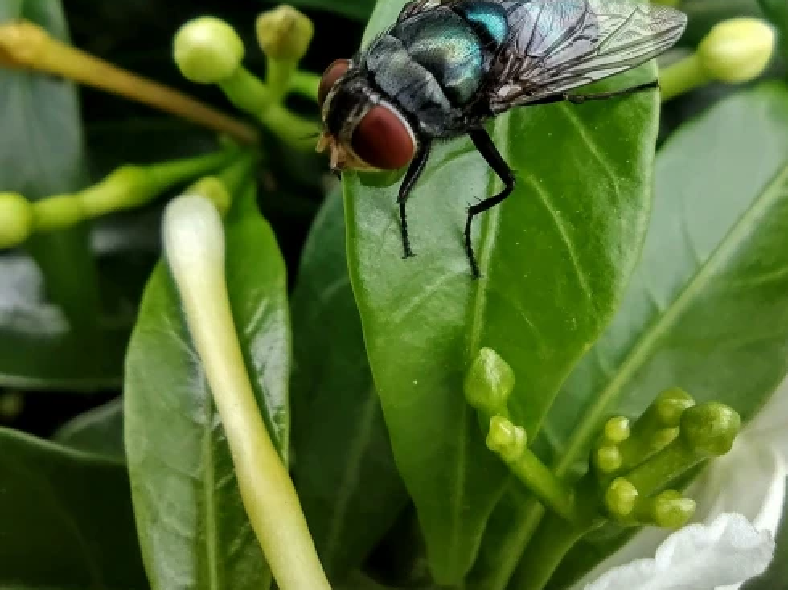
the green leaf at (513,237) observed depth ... 5.3 centimeters
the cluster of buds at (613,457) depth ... 5.1 centimeters
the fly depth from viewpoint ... 6.2 centimeters
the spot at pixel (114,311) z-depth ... 7.0 centimeters
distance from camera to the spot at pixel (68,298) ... 6.5 centimeters
